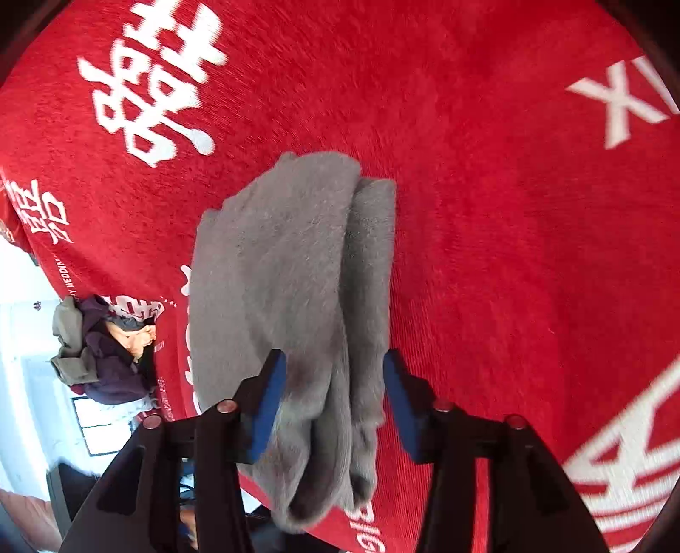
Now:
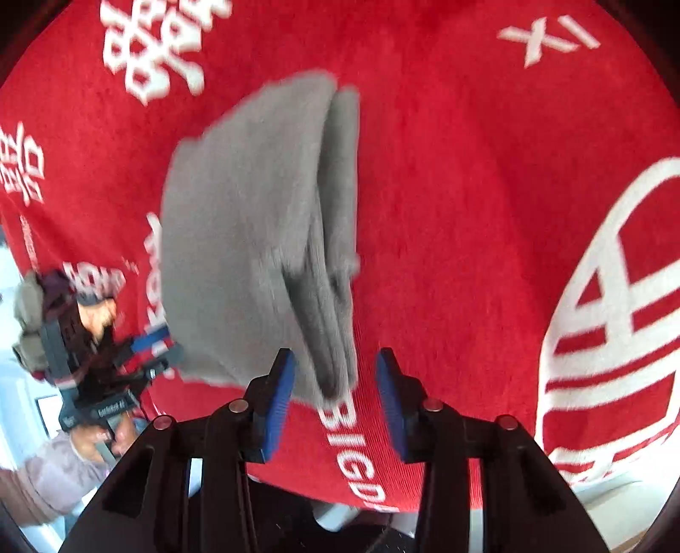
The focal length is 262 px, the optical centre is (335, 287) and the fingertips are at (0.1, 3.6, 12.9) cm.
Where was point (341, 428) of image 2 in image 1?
[360, 520]
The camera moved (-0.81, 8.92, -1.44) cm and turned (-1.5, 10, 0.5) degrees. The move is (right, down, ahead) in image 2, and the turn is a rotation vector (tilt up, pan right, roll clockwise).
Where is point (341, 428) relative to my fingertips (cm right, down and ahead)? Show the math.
Match in image 1: (360, 520)
Lens distortion: too large to triangulate
Depth by eye ≈ 18.1 cm
Right of the camera ≈ 0.5 cm
Down from the camera ≈ 10.8 cm
Offset = (right, down, depth) − fingertips = (0.5, 10.8, 18.1) − (0.1, 3.6, 12.9) = (0.4, 7.2, 5.2) cm
Between the fingers? no
